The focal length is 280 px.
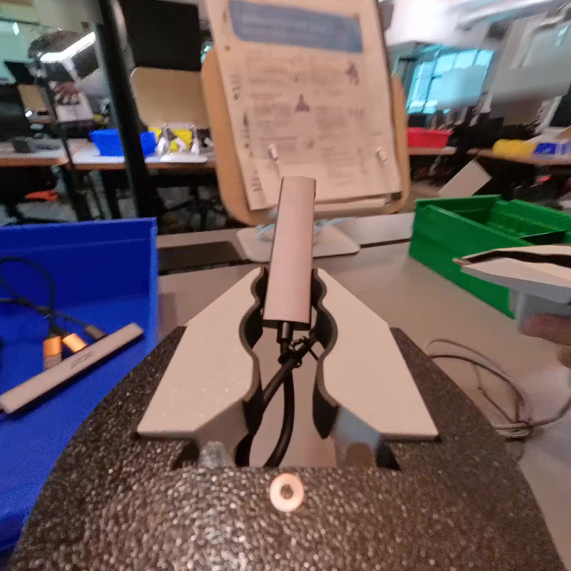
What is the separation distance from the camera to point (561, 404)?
0.852 ft

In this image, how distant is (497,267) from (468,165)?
3641mm

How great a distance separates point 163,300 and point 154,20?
1.400 metres

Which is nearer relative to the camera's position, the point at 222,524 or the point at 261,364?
the point at 222,524

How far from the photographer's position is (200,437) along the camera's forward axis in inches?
2.41

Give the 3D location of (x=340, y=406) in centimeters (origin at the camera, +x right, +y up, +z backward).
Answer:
(1.4, -3.0, -6.7)

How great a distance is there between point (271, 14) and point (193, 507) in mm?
550

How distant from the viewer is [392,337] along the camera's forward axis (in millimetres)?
90

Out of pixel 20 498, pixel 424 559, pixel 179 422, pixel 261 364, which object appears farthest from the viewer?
pixel 261 364

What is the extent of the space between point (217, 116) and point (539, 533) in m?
0.452

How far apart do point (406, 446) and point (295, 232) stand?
0.362 ft

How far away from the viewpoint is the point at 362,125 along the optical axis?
0.471 metres

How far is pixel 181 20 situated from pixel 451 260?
1480 millimetres

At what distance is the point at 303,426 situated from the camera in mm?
232

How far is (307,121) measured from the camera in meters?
0.433

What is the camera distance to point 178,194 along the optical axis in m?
2.968

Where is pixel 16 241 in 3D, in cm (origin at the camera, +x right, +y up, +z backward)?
(-30.2, 4.6, -32.0)

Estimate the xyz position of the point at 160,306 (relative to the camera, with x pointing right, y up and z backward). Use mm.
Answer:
(-167, -30, -373)

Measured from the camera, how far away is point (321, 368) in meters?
0.079

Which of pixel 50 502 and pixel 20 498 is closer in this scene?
pixel 50 502

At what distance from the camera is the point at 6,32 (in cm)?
429.2

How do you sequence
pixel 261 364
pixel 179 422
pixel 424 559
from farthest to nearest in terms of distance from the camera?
pixel 261 364, pixel 179 422, pixel 424 559
